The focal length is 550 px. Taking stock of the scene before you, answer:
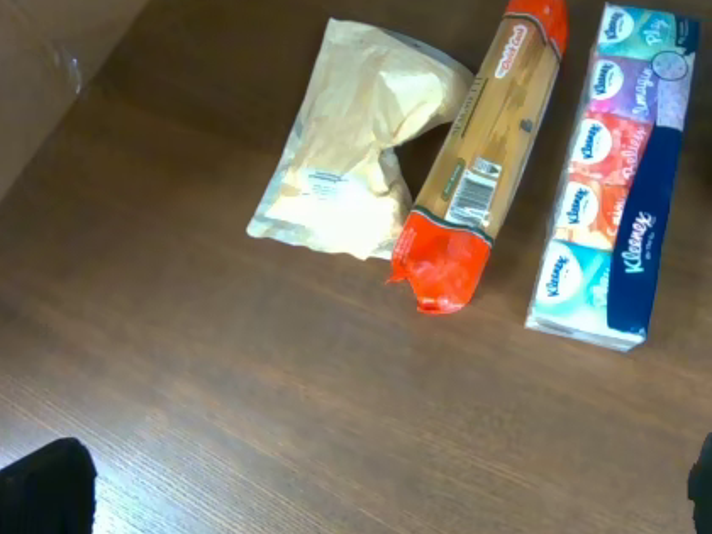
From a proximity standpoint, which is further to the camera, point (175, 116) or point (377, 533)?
point (175, 116)

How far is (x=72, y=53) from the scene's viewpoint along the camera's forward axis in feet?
1.86

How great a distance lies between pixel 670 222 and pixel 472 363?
0.19 metres

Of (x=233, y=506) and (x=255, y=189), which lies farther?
(x=255, y=189)

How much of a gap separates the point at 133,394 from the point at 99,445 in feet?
0.14

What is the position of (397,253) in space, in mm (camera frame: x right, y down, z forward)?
(30, -9, 383)

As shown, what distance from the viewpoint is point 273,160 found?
504mm

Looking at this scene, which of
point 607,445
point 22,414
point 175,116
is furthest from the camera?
point 175,116

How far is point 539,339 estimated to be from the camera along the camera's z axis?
39.1cm

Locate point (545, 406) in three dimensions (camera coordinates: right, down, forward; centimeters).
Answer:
(13.3, 9.8, 37.3)

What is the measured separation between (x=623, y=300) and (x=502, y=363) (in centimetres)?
9.8

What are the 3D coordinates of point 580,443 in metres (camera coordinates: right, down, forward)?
(0.153, 0.121, 0.359)

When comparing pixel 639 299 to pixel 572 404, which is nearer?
pixel 639 299

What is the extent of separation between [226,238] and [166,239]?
0.181 ft

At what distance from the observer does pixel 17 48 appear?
0.52 metres

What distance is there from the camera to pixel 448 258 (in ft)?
1.25

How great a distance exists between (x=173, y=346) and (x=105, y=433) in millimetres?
81

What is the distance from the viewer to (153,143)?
0.54 m

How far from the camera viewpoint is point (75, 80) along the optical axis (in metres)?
0.58

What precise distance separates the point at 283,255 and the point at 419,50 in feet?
0.69

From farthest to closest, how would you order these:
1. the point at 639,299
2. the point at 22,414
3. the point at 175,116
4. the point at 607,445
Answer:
1. the point at 175,116
2. the point at 22,414
3. the point at 607,445
4. the point at 639,299

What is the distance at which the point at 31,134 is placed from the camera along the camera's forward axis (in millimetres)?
561

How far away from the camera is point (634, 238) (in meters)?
0.34
